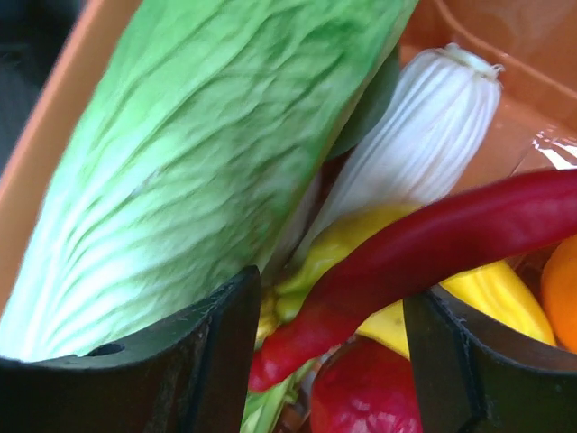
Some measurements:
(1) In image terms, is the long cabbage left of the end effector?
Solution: yes
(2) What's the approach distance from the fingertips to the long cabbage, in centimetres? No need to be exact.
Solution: approximately 3 centimeters
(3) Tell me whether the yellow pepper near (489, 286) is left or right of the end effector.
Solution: right
